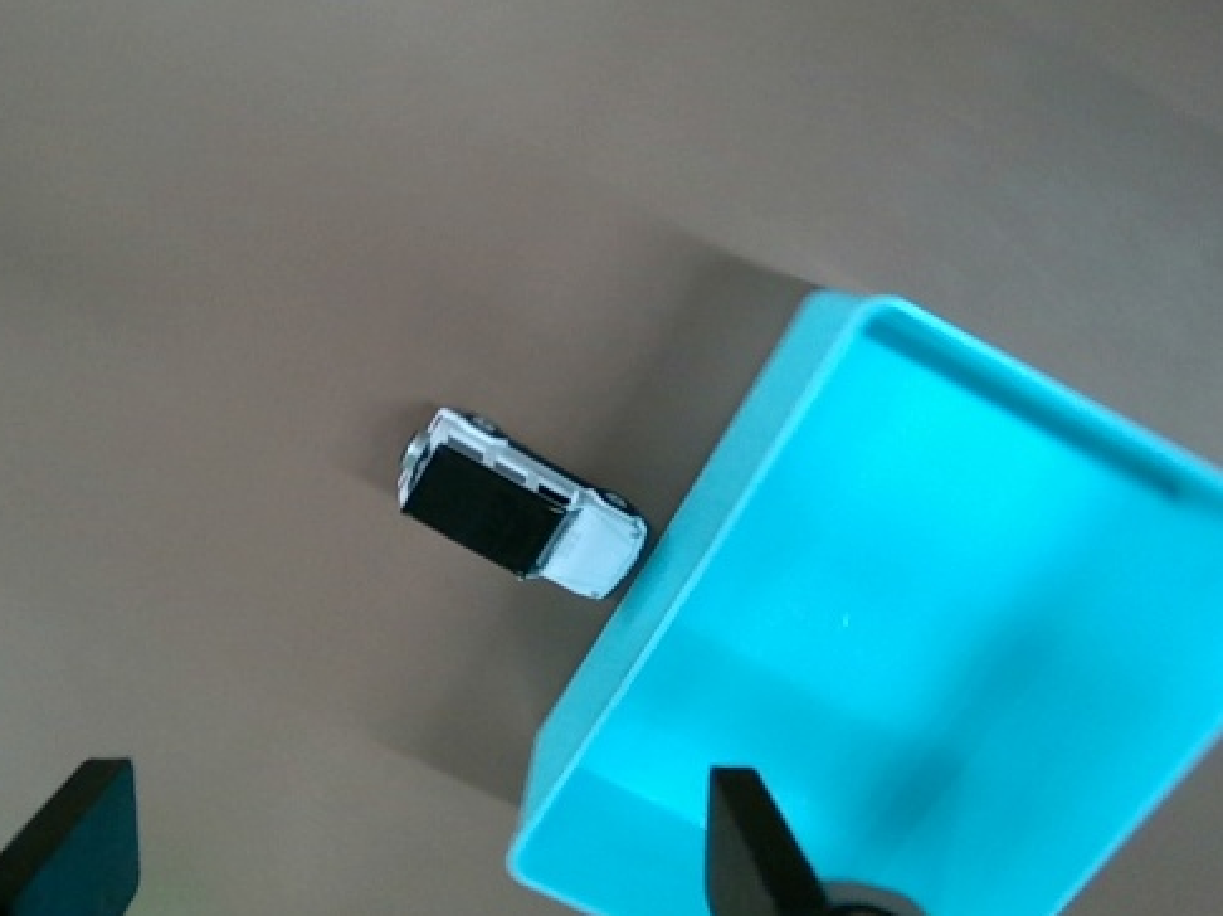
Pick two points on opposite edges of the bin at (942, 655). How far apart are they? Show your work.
Real size ≈ 22.6 cm
Opposite edges: (652, 559), (1143, 820)
Size in pixels = sqrt((1143 - 652)^2 + (820 - 559)^2) = 556 px
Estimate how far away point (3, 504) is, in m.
0.463
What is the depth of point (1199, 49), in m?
0.369
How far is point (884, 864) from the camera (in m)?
0.485
